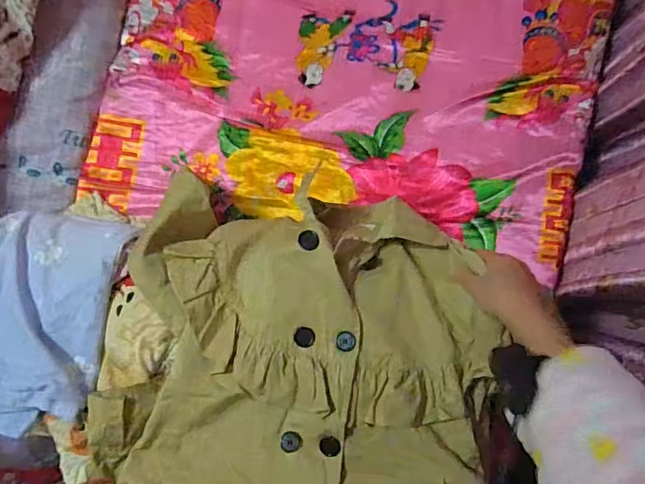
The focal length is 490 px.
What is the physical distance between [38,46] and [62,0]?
8.3 centimetres

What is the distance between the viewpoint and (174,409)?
578mm

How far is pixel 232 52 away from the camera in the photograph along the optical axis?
84.3cm

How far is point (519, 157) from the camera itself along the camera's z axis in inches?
31.36

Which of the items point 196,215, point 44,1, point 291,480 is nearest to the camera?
point 291,480

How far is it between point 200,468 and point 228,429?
55mm

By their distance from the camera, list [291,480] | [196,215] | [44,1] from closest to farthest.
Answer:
1. [291,480]
2. [196,215]
3. [44,1]

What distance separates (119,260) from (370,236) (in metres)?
0.34

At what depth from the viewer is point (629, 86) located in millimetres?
738

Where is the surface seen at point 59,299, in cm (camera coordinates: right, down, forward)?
(-35.2, 8.0, 66.2)

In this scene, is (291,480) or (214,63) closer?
(291,480)

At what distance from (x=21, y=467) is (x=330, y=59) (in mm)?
1069

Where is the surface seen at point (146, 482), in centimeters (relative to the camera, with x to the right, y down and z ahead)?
(-21.0, 28.8, 57.0)

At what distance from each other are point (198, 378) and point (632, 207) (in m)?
0.60

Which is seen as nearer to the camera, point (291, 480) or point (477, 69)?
point (291, 480)

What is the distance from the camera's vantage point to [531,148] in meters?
0.80

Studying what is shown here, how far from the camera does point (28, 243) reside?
70.3 cm

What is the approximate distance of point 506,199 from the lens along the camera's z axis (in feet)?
2.61

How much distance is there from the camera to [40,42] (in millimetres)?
804

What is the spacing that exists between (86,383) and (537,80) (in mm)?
815

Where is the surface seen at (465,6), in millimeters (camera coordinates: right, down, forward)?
(240, -389, 830)

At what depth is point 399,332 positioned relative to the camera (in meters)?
0.60

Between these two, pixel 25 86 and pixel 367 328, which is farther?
pixel 25 86
